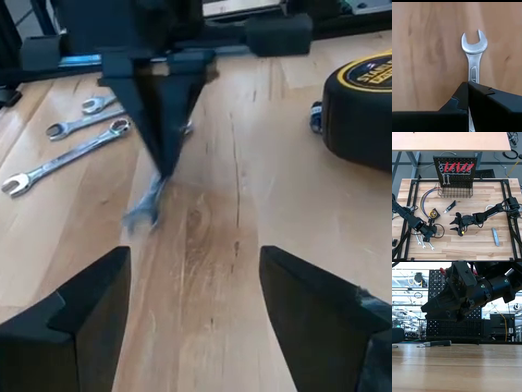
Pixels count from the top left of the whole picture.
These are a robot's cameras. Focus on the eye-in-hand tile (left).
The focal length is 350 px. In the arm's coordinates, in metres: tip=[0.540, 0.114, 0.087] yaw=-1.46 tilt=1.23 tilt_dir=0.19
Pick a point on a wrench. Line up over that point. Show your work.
Wrench: at (145, 207)
Where the gripper would land: (226, 371)
Offset right in the picture ~ -0.041 m
Offset up in the picture ~ 0.111 m
Picture right, in the arm's axes = (cos(yaw), sin(yaw)) = (cos(-1.46), sin(-1.46)) = (0.111, -0.994)
Picture up, in the arm's axes = (-sin(yaw), cos(yaw)) = (0.994, 0.111)
Move = offset right * picture right + offset up * picture up = -0.041 * (0.111, -0.994) + 0.111 * (0.994, 0.111) = (0.106, 0.053) m
New position = tip + move = (0.540, 0.114) + (0.106, 0.053) = (0.646, 0.167) m
Length of the move = sqrt(0.106**2 + 0.053**2) = 0.119 m
Lined up already (within 0.02 m)? 0.119 >= 0.02, so no
